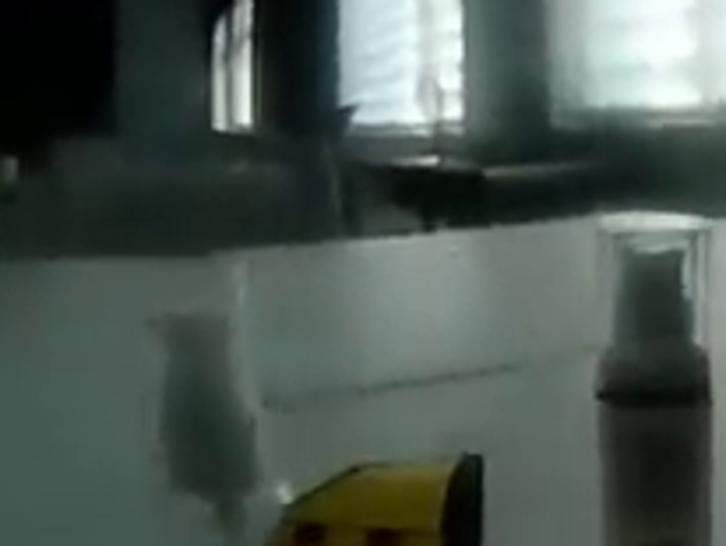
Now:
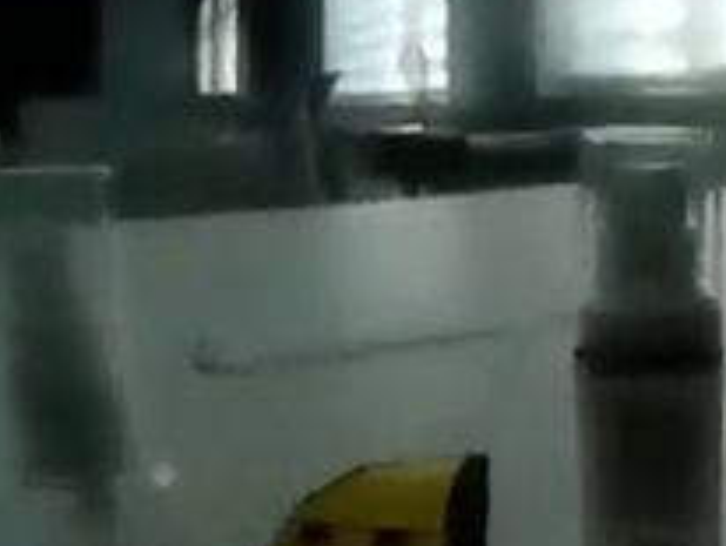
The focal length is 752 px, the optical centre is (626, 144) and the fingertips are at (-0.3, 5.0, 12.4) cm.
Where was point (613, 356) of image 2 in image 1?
[628, 394]
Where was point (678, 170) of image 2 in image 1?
[676, 250]
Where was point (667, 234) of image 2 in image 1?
[669, 301]
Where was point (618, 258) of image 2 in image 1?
[631, 319]
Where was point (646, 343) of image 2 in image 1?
[654, 385]
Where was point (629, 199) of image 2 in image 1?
[646, 278]
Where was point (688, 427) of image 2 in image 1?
[688, 450]
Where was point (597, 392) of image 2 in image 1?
[615, 422]
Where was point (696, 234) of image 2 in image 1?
[690, 300]
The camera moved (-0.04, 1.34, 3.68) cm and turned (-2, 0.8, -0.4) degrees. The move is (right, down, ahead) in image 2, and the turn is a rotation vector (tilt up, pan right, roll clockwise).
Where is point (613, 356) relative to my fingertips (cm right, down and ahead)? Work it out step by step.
In image 1: (628, 394)
Lens distortion: small
With the camera's turn undone = (628, 394) rotated by (2, -0.8, 0.4) degrees = (616, 365)
Shift in y = 365 − 356 = 9 px, too small to triangulate
Depth by eye ≈ 13.4 cm
Right of the camera = (x − centre x) × depth / focal length = (613 − 626) × 13.4 / 752 = -0.2 cm
Down from the camera = (y − centre y) × depth / focal length = (356 − 144) × 13.4 / 752 = 3.8 cm
From the fingertips = (right, down, depth) − fingertips = (-0.2, 3.8, 13.4) − (-0.3, 5.0, 12.4) = (0.1, -1.2, 1.0) cm
Between the fingers? maybe
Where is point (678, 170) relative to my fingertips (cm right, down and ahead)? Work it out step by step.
In image 1: (676, 250)
Lens distortion: small
With the camera's turn undone = (676, 250) rotated by (2, -0.8, 0.4) degrees = (665, 224)
Shift in y = 224 − 170 = 54 px
Pixels from centre = 224 − 144 = 80 px
Depth = (focal length × move down − pixels from centre × move ahead) / shift = (752 × 1.34 − 80 × 3.68) / 54 = (1007.68 − 294.4) / 54 = 713.28 / 54 = 13.2 cm
Right of the camera = (x − centre x) × depth / focal length = (678 − 626) × 13.2 / 752 = 0.9 cm
Down from the camera = (y − centre y) × depth / focal length = (170 − 144) × 13.2 / 752 = 0.5 cm
From the fingertips = (right, down, depth) − fingertips = (0.9, 0.5, 13.2) − (-0.3, 5.0, 12.4) = (1.2, -4.5, 0.8) cm
Between the fingers? no
